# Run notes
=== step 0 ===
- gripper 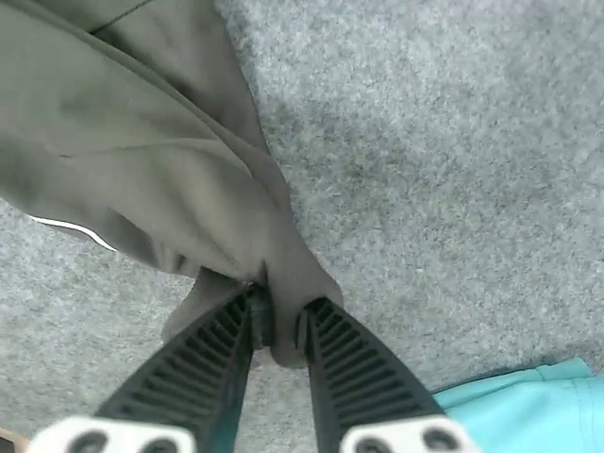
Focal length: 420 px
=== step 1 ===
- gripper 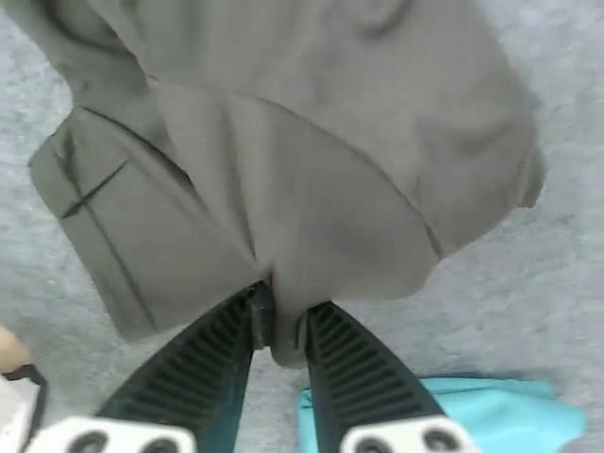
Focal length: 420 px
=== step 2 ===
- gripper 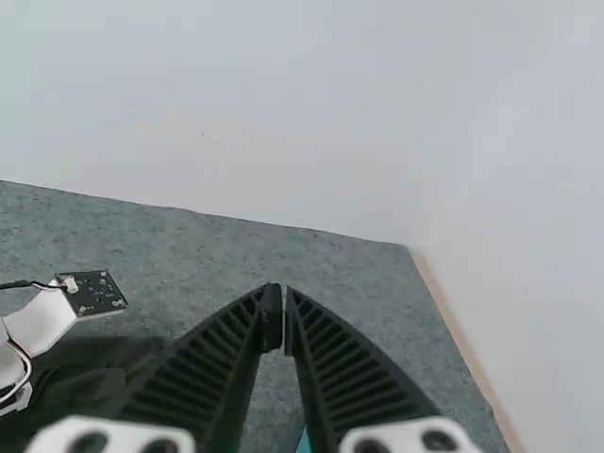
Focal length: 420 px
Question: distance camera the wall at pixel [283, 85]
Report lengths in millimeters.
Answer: About 505 millimetres

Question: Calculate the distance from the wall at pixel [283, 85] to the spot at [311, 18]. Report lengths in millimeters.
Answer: About 80 millimetres

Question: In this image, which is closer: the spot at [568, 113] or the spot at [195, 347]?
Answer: The spot at [195, 347]

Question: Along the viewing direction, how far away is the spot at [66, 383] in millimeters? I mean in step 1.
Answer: About 253 millimetres

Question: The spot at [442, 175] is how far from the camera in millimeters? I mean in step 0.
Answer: About 233 millimetres

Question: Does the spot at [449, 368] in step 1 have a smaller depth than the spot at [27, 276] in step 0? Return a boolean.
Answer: False

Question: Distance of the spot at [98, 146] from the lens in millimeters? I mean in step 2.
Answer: About 519 millimetres

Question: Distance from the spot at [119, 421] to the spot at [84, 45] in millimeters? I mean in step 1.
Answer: About 162 millimetres

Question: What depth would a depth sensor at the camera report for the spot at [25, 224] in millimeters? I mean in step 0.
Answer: About 216 millimetres

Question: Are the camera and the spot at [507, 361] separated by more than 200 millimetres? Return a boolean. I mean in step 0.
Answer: True

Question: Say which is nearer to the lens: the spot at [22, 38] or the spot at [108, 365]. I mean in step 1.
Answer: The spot at [22, 38]

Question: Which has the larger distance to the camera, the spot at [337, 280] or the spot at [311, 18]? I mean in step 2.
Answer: The spot at [337, 280]

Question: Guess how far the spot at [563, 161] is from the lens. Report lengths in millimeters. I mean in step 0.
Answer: About 238 millimetres

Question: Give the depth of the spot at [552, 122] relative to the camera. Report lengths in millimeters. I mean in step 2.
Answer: About 535 millimetres

